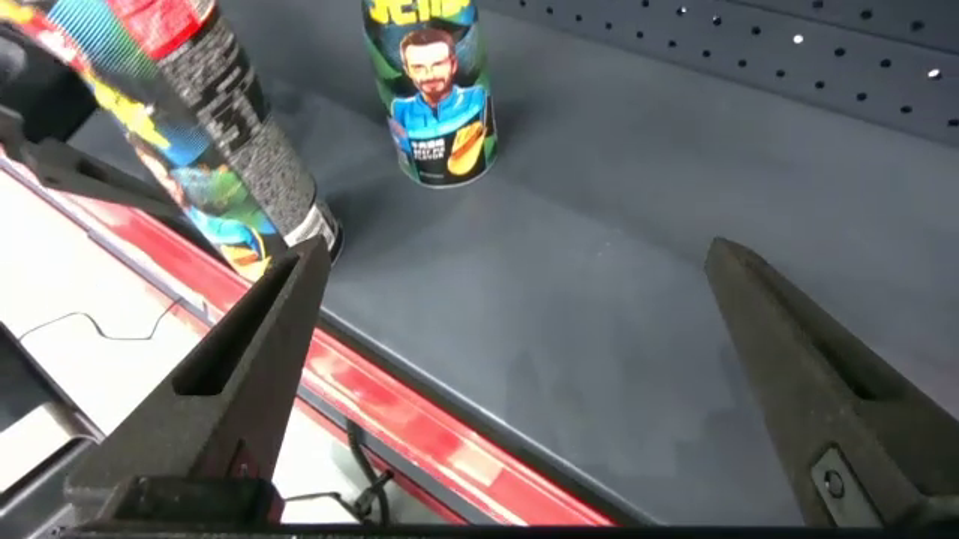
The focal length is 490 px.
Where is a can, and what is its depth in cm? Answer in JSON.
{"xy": [424, 42], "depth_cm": 23.2}
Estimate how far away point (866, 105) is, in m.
0.298
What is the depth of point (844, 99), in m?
0.302
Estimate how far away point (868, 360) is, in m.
0.079
